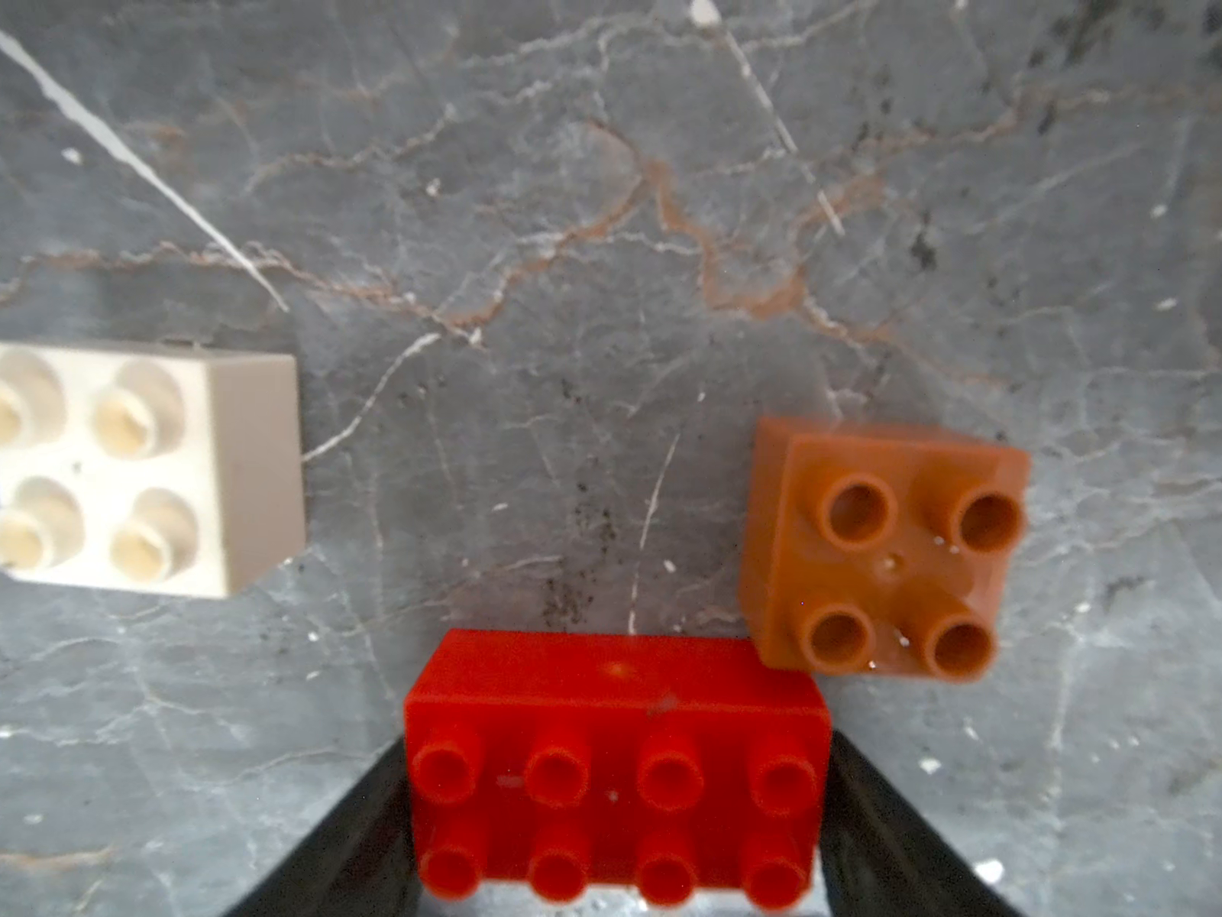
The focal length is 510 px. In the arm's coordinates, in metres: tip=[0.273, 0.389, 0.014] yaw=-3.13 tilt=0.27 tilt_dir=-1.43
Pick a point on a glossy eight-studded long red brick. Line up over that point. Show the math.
Glossy eight-studded long red brick: at (615, 783)
Spot straight below the gripper: (634, 752)
Gap right in the image ≈ -0.003 m
Gap up in the image ≈ 0.008 m, after correcting for the viewing angle (in raw pixels, the point is below the landing spot)
Image right, in the arm's axes = (cos(yaw), sin(yaw)) = (cos(-3.13), sin(-3.13)) = (-1.000, -0.012)
Image up, in the arm's axes = (-sin(yaw), cos(yaw)) = (0.012, -1.000)
Move = gap right * image right + gap up * image up = -0.003 * (-1.000, -0.012) + 0.008 * (0.012, -1.000) = (0.003, -0.008) m
Goal = tip + move = (0.273, 0.389) + (0.003, -0.008) = (0.276, 0.381) m
Distance to move = sqrt(0.003^2 + (-0.008)^2) = 0.009 m
Lined up to begin with (within 0.02 m)? 0.009 < 0.02, so yes
